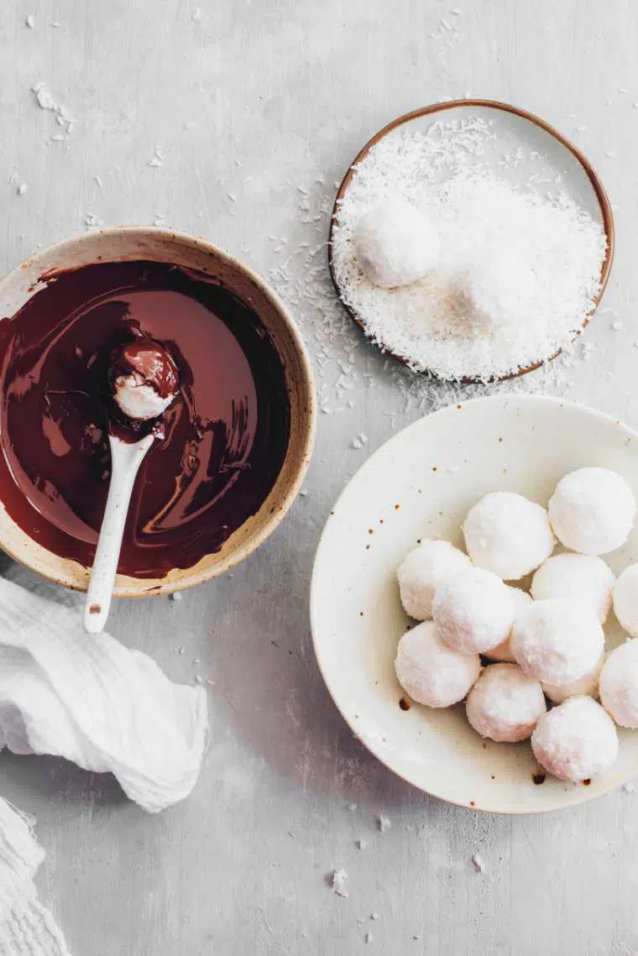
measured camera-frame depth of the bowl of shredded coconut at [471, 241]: 21.9 inches
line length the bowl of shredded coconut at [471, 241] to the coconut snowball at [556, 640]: 6.8 inches
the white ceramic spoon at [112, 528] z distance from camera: 20.4 inches
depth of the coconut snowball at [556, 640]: 20.2 inches
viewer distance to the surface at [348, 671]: 21.6 inches
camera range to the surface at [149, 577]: 21.0 inches
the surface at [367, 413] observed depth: 22.6 inches
